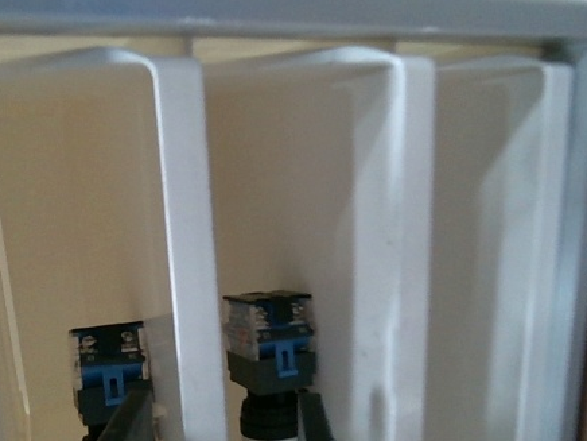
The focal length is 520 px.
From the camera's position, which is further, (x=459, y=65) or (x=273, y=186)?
(x=273, y=186)

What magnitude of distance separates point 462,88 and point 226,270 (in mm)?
138

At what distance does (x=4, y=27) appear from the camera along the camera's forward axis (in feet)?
0.339

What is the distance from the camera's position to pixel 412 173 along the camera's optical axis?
0.149m

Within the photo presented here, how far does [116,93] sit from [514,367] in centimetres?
17.8

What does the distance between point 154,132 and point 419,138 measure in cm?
7.2

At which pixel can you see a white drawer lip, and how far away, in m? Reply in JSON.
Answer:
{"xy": [189, 318], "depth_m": 0.130}

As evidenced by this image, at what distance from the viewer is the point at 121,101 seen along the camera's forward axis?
0.171 m

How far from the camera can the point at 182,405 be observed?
0.134 metres

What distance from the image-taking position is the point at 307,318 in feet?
0.668

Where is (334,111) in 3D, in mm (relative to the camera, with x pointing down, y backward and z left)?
(-36, -174, -13)

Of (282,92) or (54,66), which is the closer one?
(54,66)

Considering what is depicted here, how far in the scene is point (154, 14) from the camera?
0.366ft

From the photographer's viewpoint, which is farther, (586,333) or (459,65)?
(586,333)

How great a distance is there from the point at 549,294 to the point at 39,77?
0.187 m

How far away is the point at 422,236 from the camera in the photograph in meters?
0.153

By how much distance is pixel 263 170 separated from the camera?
224mm

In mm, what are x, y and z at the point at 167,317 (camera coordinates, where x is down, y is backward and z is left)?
(26, -140, 34)
